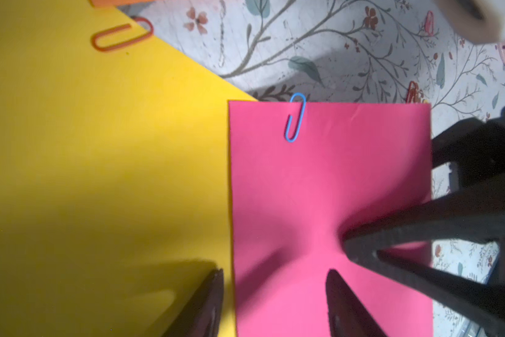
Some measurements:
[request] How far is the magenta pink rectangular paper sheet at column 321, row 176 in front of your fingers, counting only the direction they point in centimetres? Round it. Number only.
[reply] 3
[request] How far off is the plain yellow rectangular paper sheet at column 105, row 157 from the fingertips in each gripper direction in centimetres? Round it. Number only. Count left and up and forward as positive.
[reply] [6, 5, 1]
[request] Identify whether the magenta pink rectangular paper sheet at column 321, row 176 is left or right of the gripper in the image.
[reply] right
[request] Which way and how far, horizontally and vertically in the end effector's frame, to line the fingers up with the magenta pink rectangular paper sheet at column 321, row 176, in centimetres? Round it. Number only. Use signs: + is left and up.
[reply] [-3, 3]
